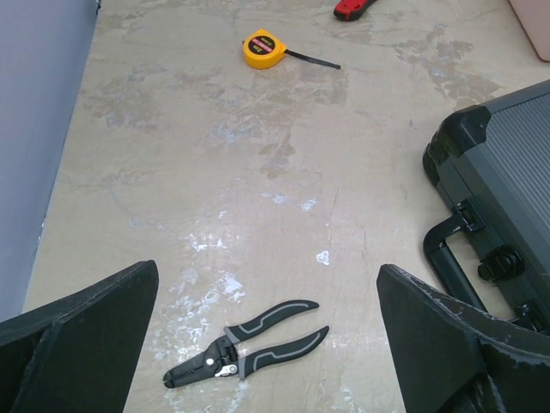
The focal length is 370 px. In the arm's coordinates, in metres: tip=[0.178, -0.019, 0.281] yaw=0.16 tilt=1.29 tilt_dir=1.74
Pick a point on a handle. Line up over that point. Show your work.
Handle: at (277, 354)
Where the gripper would land: (280, 342)
Error right in the picture ≈ -0.003 m
Error up in the picture ≈ -0.013 m
Picture right, in the arm's axes = (cos(yaw), sin(yaw)) = (cos(0.16), sin(0.16)) = (0.987, 0.159)
Picture up, in the arm's axes = (-sin(yaw), cos(yaw)) = (-0.159, 0.987)
Move = error right × picture right + error up × picture up = -0.003 × (0.987, 0.159) + (-0.013) × (-0.159, 0.987) = (-0.001, -0.013) m
Target = tip + move = (0.178, -0.019) + (-0.001, -0.013) = (0.177, -0.032) m
Distance to move = √((-0.001)² + (-0.013)²) = 0.013 m
Lined up before moving (within 0.02 m)? 0.013 < 0.02, so yes
